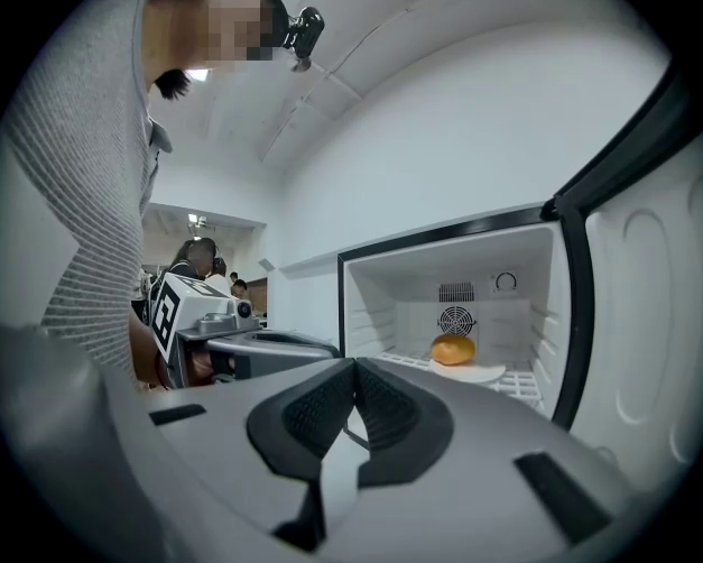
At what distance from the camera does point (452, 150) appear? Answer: approximately 71.0 cm
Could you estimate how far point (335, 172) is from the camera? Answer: approximately 148.0 cm
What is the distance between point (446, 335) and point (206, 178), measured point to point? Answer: approximately 292.2 cm
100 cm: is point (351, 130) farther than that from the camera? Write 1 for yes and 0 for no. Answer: 1
